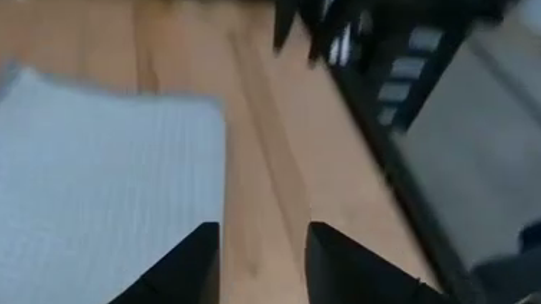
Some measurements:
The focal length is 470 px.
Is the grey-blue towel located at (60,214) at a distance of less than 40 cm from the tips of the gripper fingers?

yes

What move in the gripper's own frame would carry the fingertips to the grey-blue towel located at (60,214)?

left 11.2 cm, down 7.1 cm, forward 16.3 cm

